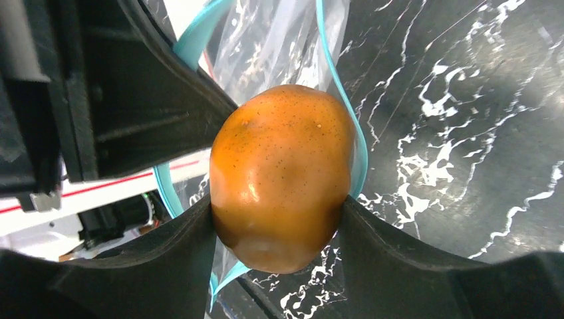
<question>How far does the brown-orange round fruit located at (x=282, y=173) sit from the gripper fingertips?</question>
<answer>1.5 inches</answer>
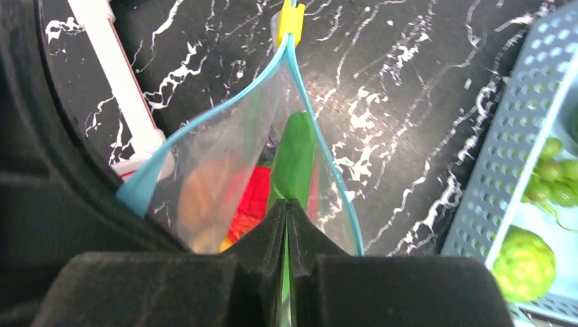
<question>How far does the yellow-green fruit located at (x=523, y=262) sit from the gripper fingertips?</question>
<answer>9.5 inches</answer>
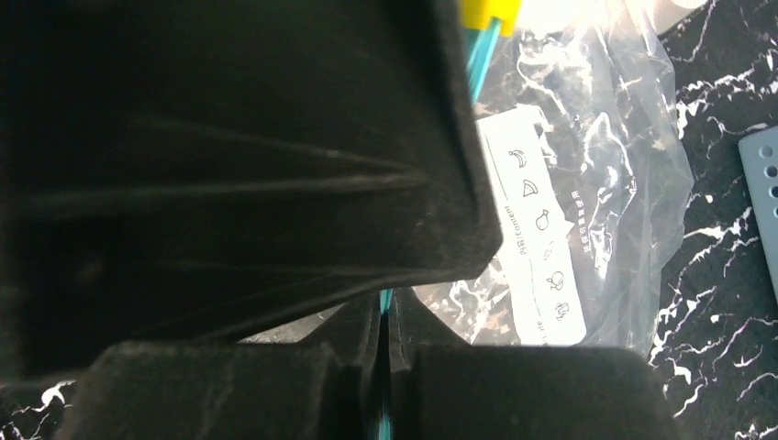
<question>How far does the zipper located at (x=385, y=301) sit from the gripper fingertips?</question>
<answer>1.6 inches</answer>
